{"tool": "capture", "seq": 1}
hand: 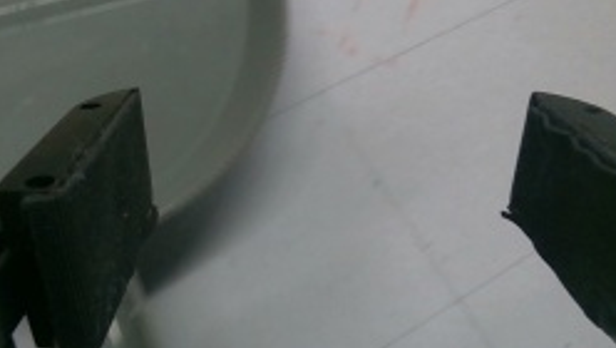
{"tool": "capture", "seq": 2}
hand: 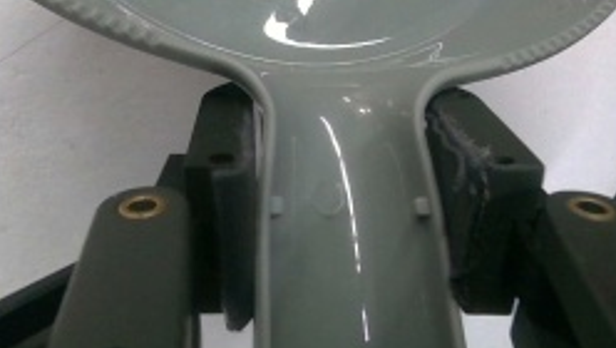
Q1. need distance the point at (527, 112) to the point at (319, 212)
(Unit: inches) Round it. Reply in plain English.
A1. My estimate is 6 inches.

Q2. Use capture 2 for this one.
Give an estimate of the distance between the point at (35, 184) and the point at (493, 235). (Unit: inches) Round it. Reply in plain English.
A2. approx 6 inches

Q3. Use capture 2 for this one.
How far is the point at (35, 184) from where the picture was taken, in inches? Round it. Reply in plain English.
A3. 7 inches, roughly.

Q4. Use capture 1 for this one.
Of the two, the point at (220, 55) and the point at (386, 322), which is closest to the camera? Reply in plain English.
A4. Going with the point at (386, 322).

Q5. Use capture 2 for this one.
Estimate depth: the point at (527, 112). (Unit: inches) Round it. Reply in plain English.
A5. The point at (527, 112) sits about 9 inches away.

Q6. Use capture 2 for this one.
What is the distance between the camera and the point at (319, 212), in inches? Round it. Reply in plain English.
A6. Roughly 4 inches from the viewpoint.

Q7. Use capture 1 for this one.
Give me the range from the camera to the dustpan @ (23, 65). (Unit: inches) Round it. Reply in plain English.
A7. Roughly 8 inches from the viewpoint.

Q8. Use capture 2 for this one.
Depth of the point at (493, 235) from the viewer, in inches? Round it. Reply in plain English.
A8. I'd say 3 inches.

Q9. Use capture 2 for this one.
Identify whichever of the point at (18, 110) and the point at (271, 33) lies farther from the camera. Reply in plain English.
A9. The point at (18, 110) is deeper.

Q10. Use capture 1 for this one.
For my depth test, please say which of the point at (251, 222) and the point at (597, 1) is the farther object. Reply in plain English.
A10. The point at (597, 1), it's more distant.

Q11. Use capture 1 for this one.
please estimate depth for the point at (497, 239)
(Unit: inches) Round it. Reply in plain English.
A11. Roughly 8 inches.

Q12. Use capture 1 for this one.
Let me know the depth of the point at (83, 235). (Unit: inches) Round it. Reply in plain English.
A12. Estimated at 3 inches.

